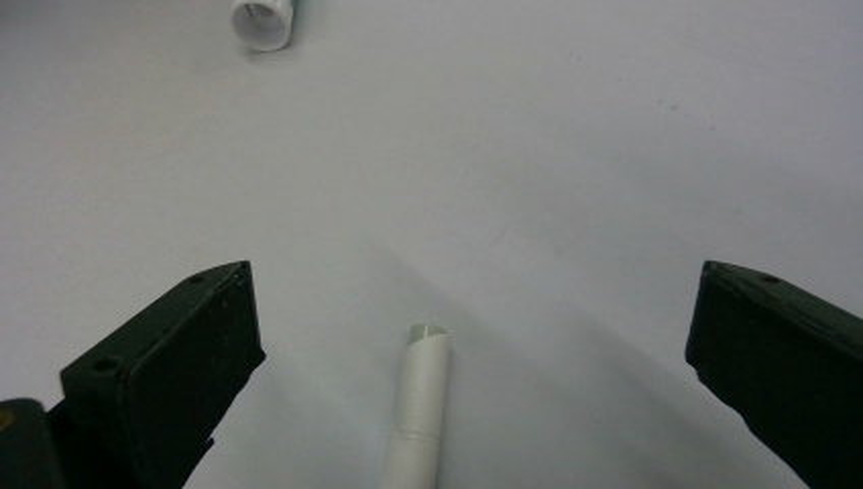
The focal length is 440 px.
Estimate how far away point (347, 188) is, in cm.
16.0
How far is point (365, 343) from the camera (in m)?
0.130
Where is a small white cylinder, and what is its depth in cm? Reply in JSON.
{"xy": [420, 394], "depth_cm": 11.4}
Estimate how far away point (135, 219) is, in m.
0.166
